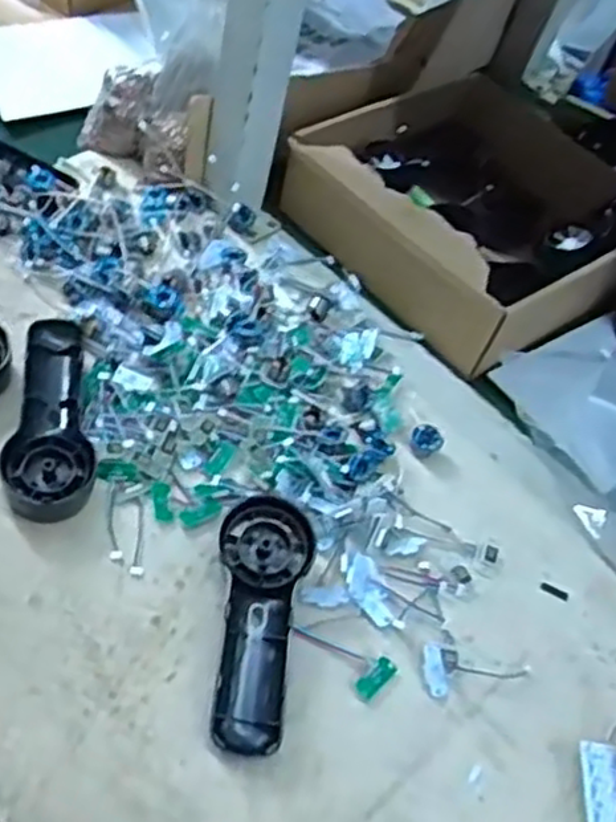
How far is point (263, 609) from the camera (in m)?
0.485
